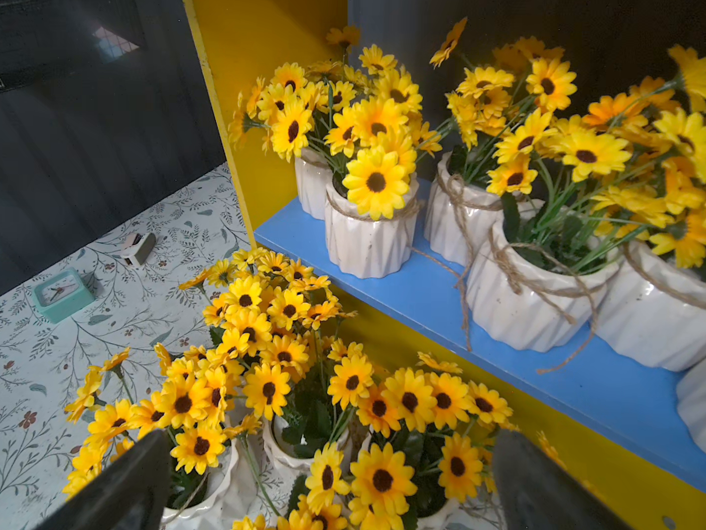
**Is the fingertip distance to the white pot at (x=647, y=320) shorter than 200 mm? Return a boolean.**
False

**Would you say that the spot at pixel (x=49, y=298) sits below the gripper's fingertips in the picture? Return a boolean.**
False

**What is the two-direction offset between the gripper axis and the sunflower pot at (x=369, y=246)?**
27 mm right, 38 mm down

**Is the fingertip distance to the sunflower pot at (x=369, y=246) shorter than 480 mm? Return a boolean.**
True

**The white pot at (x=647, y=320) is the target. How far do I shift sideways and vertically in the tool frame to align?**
223 mm right, 57 mm down

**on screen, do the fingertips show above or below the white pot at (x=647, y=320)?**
Below

